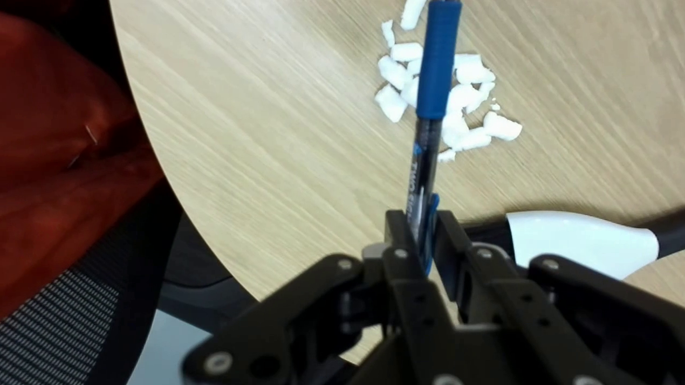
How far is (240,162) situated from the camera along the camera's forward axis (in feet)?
1.064

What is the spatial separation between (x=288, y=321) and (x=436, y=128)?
0.291 ft

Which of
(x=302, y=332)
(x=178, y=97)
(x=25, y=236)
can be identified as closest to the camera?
(x=302, y=332)

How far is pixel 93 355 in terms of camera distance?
405 millimetres

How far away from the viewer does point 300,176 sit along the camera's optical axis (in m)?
0.336

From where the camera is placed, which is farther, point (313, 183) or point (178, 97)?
point (313, 183)

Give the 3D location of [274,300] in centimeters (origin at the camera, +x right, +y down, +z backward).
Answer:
(-1.8, 2.8, -10.3)

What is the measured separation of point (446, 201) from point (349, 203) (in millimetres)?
89

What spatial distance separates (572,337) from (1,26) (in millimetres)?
461

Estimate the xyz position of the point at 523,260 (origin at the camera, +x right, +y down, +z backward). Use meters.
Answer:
(0.168, 0.063, -0.365)

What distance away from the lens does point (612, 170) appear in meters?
0.347

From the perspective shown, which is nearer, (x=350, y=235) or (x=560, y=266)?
(x=560, y=266)

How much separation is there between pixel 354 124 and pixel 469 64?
0.312ft

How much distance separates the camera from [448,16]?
133mm

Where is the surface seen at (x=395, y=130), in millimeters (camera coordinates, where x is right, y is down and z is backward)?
(42, -50, -318)

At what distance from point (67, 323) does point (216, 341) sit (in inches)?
15.42

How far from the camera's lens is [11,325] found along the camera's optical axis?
0.351 metres

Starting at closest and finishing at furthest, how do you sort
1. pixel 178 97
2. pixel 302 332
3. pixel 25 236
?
1. pixel 302 332
2. pixel 178 97
3. pixel 25 236

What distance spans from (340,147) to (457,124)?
0.095m

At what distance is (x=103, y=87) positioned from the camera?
1.286ft

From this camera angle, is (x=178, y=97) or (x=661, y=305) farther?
(x=178, y=97)

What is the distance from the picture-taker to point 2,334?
1.141 feet

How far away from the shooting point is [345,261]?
120 millimetres
